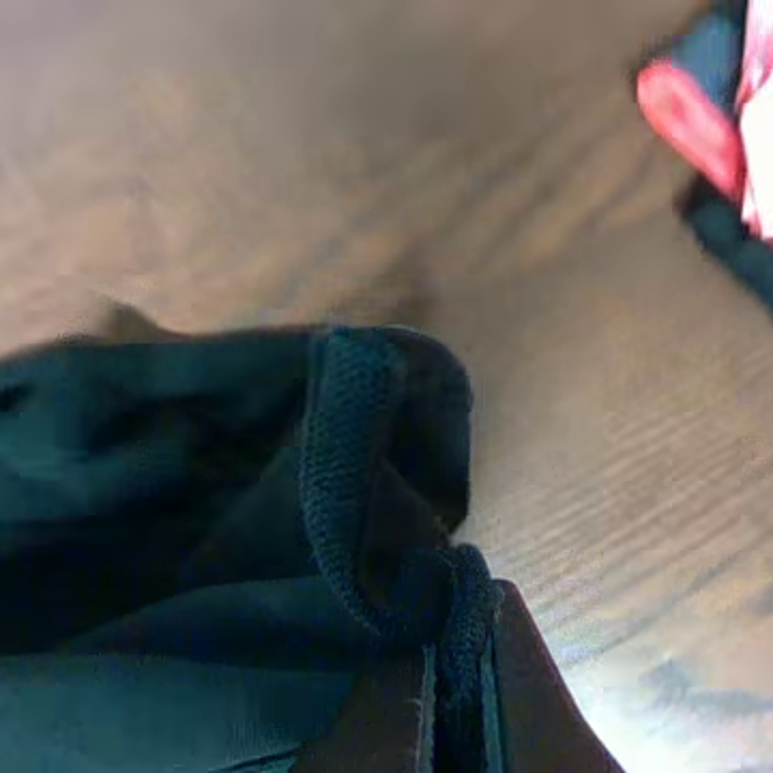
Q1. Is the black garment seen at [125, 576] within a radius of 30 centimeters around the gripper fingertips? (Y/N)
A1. Y

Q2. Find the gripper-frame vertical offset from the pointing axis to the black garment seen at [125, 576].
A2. down 11.7 centimeters

